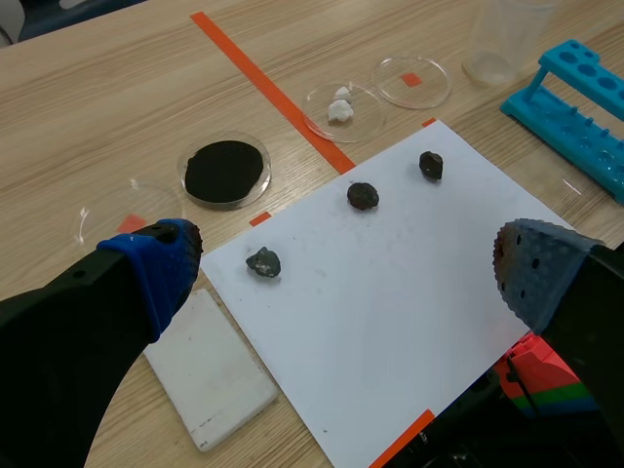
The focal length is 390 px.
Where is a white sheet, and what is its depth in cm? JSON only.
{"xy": [390, 322], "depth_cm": 30.6}
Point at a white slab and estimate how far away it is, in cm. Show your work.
Position in the image: (214, 370)
Endpoints: (167, 394), (245, 341)
Apparent size = √((245 − 167)² + (394 − 341)²) = 94 px
Actual size ≈ 6.3 cm
Distance from the camera = focal length × actual size ÷ apparent size = 390 × 6.3 ÷ 94 = 26.1 cm
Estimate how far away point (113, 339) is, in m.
0.081
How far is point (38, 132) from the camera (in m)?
0.393
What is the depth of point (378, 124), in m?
0.413
